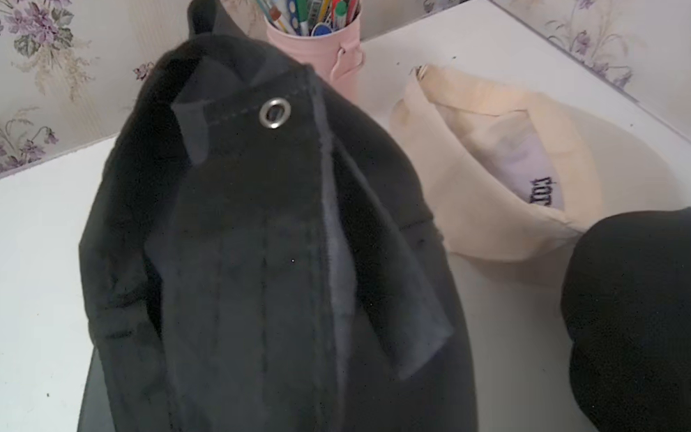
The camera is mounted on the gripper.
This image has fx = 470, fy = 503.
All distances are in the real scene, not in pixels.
1. Between the spot at pixel (20, 287) and the spot at pixel (586, 93), what's the distance? Use a full sentence.
Measured in 3D, the distance from the spot at pixel (20, 287) to the spot at pixel (586, 93) is 60.4 cm.
2. How far off is the spot at pixel (609, 70) from whoever took this picture? Use a full sentence.
The camera sees the spot at pixel (609, 70) at a depth of 59.3 cm.
3. From where this photo was taken, how far away is the spot at pixel (160, 6)? Use a full sentence.
The range from the camera to the spot at pixel (160, 6) is 52.0 cm.
